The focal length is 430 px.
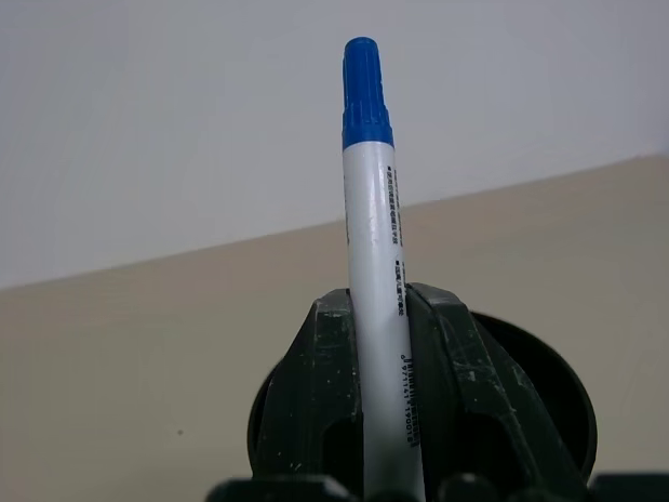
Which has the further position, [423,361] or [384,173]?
[384,173]

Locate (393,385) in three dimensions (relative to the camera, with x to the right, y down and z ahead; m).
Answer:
(0.012, 0.027, 0.084)

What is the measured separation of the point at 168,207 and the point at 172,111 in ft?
0.390

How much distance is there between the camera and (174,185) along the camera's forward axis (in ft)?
1.776

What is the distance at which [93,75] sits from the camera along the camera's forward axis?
476mm

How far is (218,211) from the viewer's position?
0.569 m

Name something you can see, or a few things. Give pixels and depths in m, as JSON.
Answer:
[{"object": "blue-capped marker", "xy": [371, 241], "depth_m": 0.096}]

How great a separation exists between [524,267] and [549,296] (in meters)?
0.056

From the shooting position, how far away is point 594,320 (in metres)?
0.321

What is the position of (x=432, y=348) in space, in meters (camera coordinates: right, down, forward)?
(0.017, 0.017, 0.072)

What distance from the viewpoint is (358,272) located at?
0.094 m

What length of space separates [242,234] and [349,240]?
1.653ft

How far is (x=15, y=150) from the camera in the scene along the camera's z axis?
48.3cm

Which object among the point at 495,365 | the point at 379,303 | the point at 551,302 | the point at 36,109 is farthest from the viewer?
the point at 36,109

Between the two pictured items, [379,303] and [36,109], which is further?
[36,109]

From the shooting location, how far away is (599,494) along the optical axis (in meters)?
0.051

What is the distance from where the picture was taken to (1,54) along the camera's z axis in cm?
44.9

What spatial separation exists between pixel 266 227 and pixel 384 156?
0.495 meters
